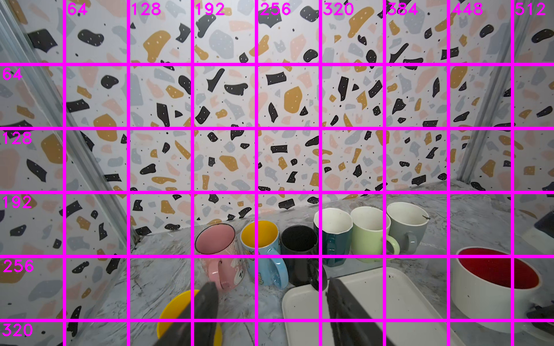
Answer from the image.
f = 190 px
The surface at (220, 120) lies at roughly 54.6 centimeters from the camera.
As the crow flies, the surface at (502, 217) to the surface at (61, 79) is 116.6 centimeters.
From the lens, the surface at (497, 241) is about 47.0 centimeters away.
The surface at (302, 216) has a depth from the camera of 62.4 centimeters.
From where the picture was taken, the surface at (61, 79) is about 45.2 centimeters away.
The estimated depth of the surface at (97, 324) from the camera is 41.3 centimeters.
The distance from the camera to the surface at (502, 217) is 53.1 centimeters.
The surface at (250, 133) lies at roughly 57.3 centimeters from the camera.
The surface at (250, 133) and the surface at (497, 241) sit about 67.5 centimeters from each other.
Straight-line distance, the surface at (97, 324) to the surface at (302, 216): 54.6 centimeters.
